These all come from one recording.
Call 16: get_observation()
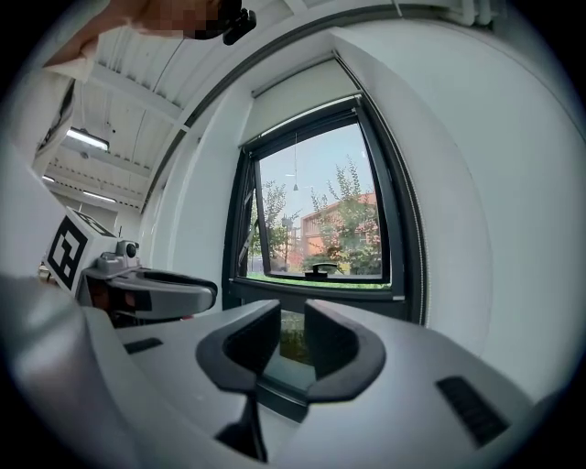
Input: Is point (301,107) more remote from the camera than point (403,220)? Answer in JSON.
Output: {"estimate": true}
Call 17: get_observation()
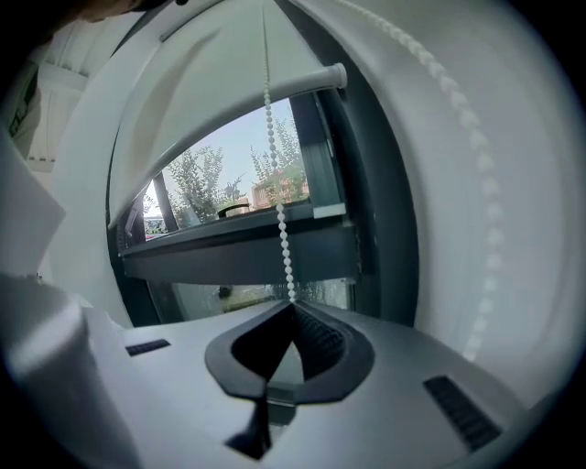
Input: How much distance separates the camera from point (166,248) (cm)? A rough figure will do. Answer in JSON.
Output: {"estimate_cm": 21}
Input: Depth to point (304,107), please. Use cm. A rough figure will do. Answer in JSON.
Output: {"estimate_cm": 13}
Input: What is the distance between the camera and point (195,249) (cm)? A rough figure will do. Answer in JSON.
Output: {"estimate_cm": 20}
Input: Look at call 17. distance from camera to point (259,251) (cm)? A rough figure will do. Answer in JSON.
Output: {"estimate_cm": 17}
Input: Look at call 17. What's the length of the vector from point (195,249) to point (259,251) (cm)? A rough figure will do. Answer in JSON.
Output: {"estimate_cm": 12}
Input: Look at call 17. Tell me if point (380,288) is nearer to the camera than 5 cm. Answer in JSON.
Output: {"estimate": false}
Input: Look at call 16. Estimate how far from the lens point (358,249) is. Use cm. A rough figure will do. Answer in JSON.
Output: {"estimate_cm": 58}
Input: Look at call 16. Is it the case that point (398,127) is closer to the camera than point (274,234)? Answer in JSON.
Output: {"estimate": true}
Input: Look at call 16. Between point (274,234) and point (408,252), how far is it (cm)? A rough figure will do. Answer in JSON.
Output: {"estimate_cm": 66}
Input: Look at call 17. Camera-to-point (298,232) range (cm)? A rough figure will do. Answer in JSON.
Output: {"estimate_cm": 16}
